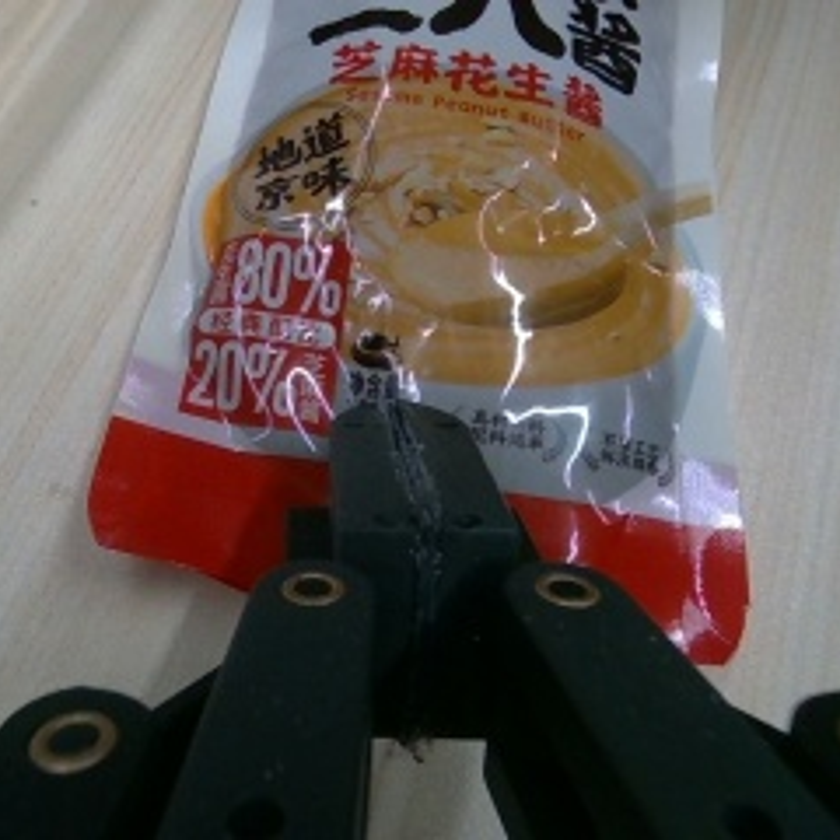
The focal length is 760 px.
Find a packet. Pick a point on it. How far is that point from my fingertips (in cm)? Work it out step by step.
Where the fingertips would meet: at (390, 471), depth ≈ 11.4 cm
Packet: at (442, 253), depth ≈ 11.4 cm
Forward = object depth − fingertip depth = 11.4 − 11.4 = 0.0 cm
Right of the fingertips ≈ 0.8 cm
Down from the fingertips ≈ -3.2 cm
Total distance = √(forward² + right² + down²) = √(0.0² + 0.8² + (-3.2)²) = 3.3 cm
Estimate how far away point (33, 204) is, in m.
0.13
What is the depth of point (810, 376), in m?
0.13
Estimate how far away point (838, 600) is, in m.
0.11
